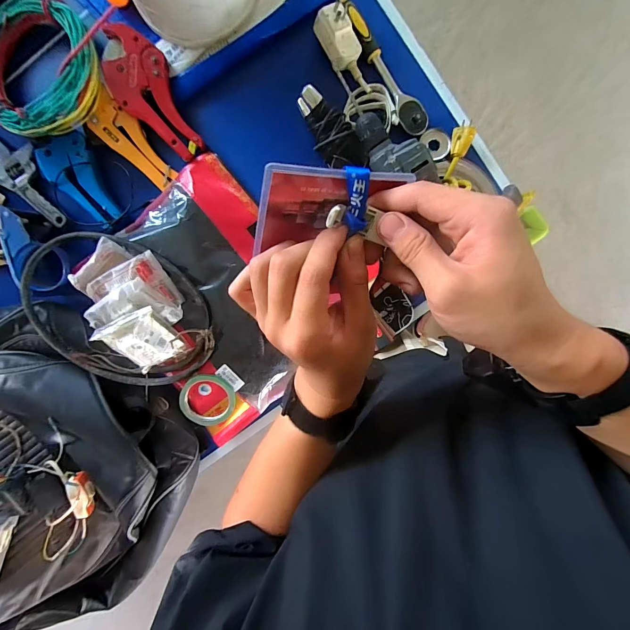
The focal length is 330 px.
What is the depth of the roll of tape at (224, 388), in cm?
57.7
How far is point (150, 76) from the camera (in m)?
0.517
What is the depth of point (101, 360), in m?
0.536
